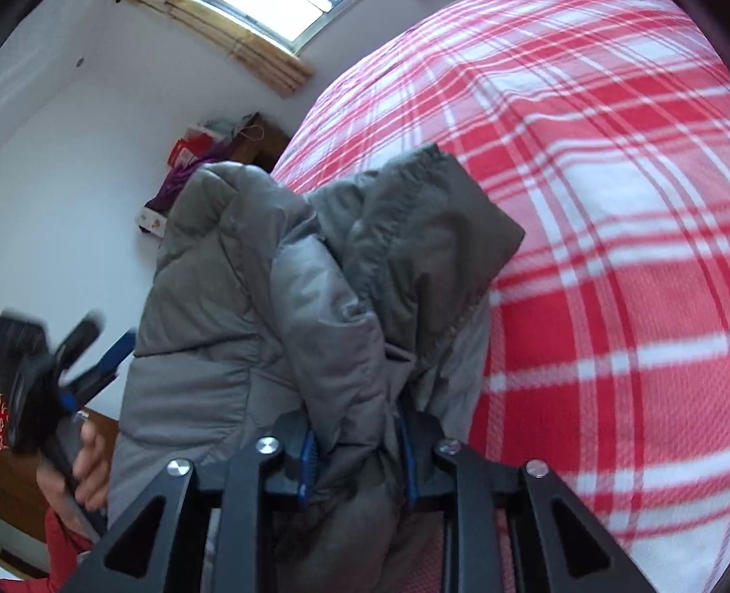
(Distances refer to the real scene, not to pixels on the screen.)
The distance from pixel (397, 174) to pixel (511, 505) is 0.116 m.
The depth at pixel (511, 505) is 0.061 m.
The depth at pixel (155, 214) is 1.589 m.
Taking depth into account, pixel (372, 69) and pixel (155, 214) are 1.705 m apart.
Pixel (539, 92) sits 0.142 m from the camera.
Measured from the camera, pixel (372, 69) is 0.615 m away.
The distance between the lens and pixel (141, 190) is 1.702 m.
